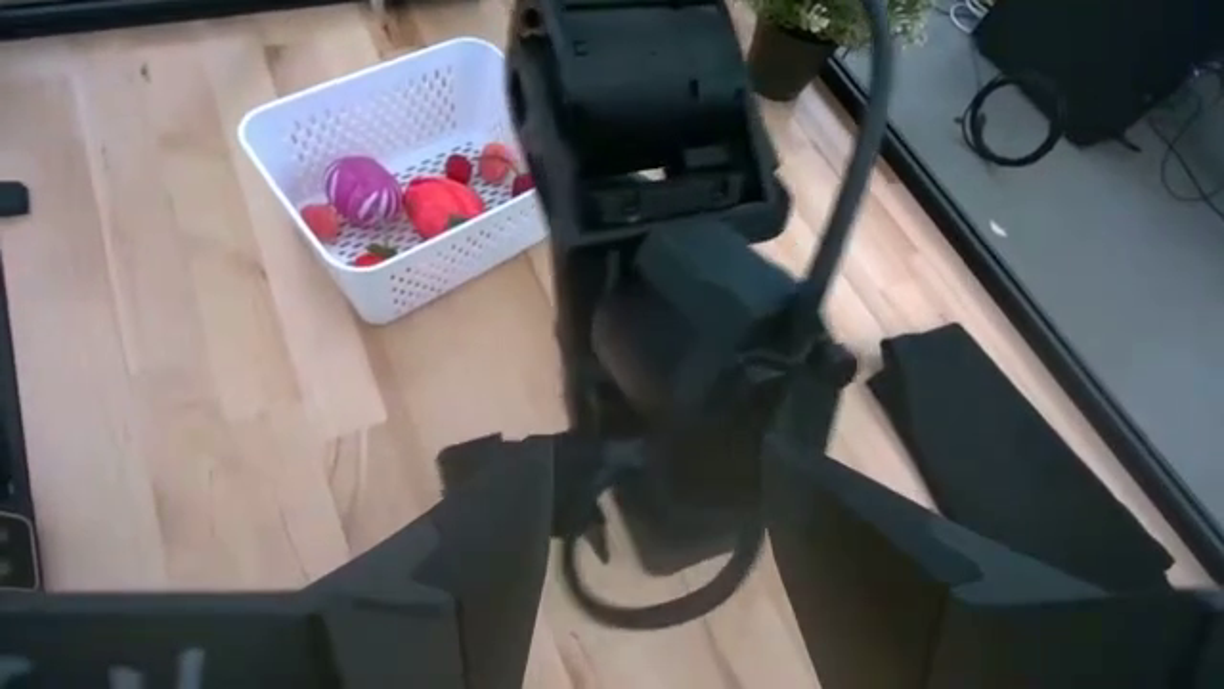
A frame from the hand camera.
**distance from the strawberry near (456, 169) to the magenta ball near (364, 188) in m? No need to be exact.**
I'd say 0.08 metres.

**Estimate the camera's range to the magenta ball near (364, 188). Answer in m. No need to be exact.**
I'd say 0.43 metres.

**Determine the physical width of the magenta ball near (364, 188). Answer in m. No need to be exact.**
Close to 0.05 metres.

